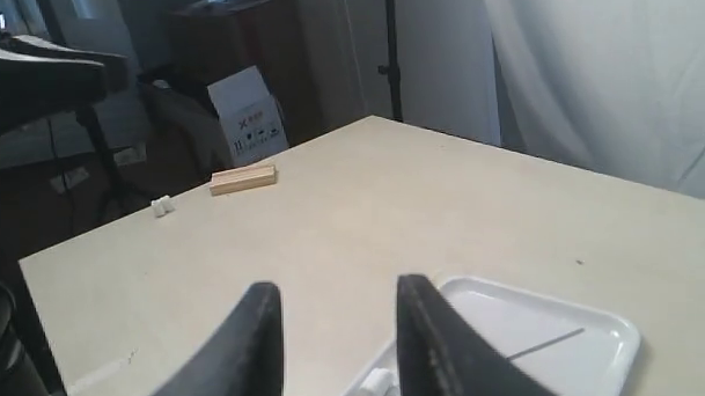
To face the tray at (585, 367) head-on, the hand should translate 8 in to the right and 10 in down.
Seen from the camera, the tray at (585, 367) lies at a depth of 19 in.
